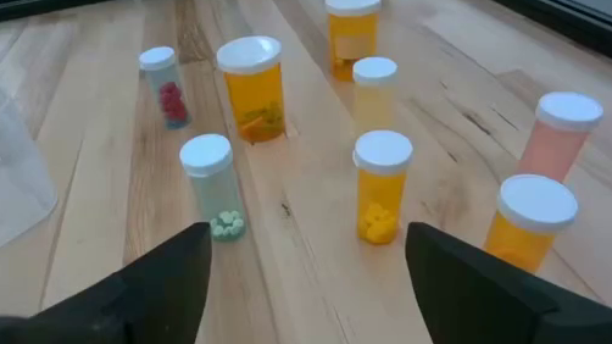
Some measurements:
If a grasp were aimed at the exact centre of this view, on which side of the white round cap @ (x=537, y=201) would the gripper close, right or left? left
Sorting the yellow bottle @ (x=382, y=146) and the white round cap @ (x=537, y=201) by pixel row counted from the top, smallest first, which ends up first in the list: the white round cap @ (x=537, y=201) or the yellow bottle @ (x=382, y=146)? the yellow bottle
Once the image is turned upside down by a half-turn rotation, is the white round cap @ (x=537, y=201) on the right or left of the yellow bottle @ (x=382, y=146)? left
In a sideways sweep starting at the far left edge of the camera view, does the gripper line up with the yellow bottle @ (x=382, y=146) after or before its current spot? after
